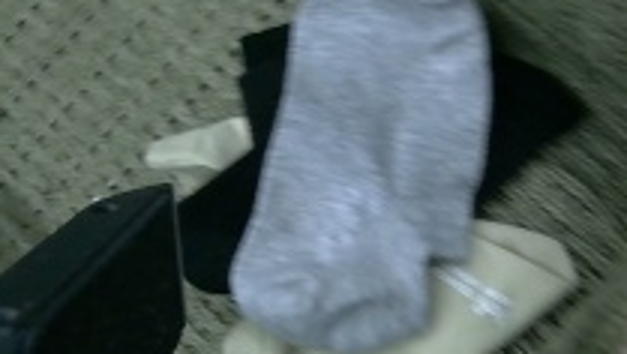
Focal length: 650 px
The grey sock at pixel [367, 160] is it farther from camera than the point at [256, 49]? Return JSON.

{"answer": false}

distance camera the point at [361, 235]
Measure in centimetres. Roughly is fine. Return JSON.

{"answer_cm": 22}

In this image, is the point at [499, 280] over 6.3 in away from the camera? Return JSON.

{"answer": true}

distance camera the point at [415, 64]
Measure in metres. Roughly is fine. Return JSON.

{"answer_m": 0.24}

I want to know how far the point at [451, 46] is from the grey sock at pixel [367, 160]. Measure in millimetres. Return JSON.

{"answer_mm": 54}

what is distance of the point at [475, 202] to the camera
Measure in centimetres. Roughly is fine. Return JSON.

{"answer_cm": 24}

